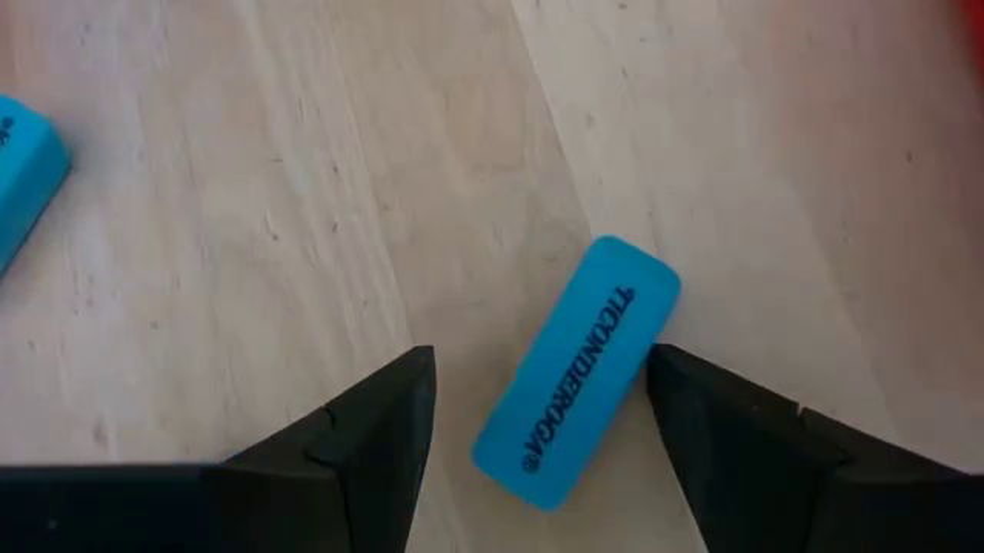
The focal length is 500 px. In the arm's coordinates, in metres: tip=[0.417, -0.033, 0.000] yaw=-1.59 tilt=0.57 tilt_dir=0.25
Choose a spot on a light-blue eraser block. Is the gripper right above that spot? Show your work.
Light-blue eraser block: pixel (538, 443)
Where the gripper would land: (542, 364)
Error right in the image ~ -0.001 m
Error up in the image ~ -0.015 m
Image right, in the arm's axes = (cos(yaw), sin(yaw)) = (cos(-1.59), sin(-1.59)) = (-0.019, -1.000)
Image up, in the arm's axes = (-sin(yaw), cos(yaw)) = (1.000, -0.019)
Move = error right * image right + error up * image up = -0.001 * (-0.019, -1.000) + (-0.015) * (1.000, -0.019) = (-0.015, 0.001) m
Target = tip + move = (0.417, -0.033) + (-0.015, 0.001) = (0.402, -0.032) m
Length of the move = sqrt((-0.015)**2 + 0.001**2) = 0.015 m
Lined up (within 0.02 m)? 0.015 < 0.02, so yes
